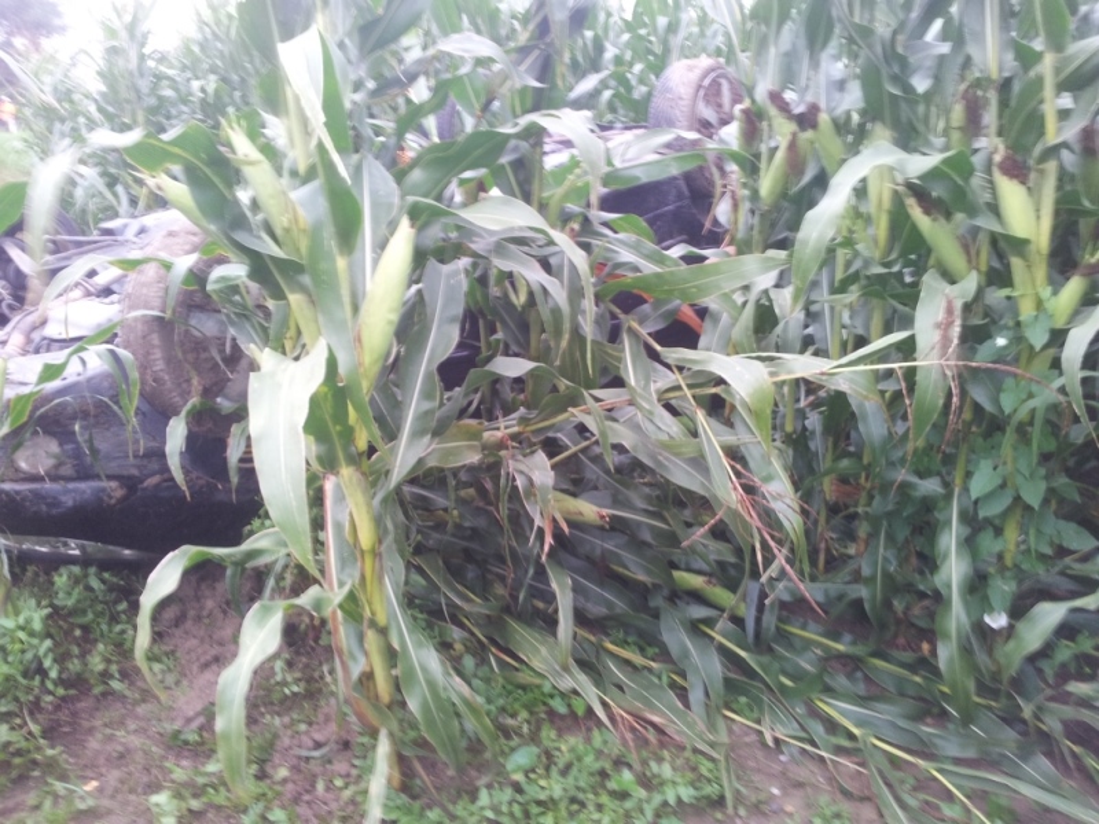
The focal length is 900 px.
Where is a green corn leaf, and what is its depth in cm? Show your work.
Position in the image: (285, 440)
Endpoints: (276, 352), (307, 569)
Size in the image = √((307 - 276)² + (569 - 352)²) = 219 px
Physical size ≈ 33.8 cm
Depth = focal length · physical size / size in the image = 900 · 33.8 / 219 = 138.9 cm
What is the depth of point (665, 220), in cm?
322.6
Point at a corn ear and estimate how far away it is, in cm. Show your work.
Position in the image: (385, 302)
Endpoints: (363, 390), (407, 217)
Size in the image = √((407 - 363)² + (390 - 217)²) = 179 px
Physical size ≈ 31.9 cm
Depth = focal length · physical size / size in the image = 900 · 31.9 / 179 = 160.4 cm
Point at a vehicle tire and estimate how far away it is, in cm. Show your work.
Position in the image: (179, 334)
Endpoints: (160, 235), (201, 433)
Size in the image = √((201 - 160)² + (433 - 235)²) = 202 px
Physical size ≈ 54.4 cm
Depth = focal length · physical size / size in the image = 900 · 54.4 / 202 = 242.4 cm
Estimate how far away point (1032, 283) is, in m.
2.053
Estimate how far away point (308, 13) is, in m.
1.847
